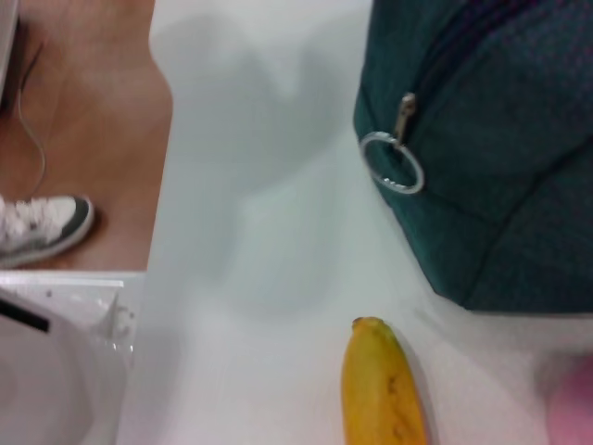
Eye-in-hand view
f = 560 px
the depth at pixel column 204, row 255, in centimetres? Approx. 33 cm
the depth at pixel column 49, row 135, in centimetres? Approx. 116 cm
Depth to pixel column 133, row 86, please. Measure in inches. Approx. 46 in
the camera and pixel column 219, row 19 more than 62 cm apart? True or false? False
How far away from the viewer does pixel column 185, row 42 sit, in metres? Approx. 0.38 m
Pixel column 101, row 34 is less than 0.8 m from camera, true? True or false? False
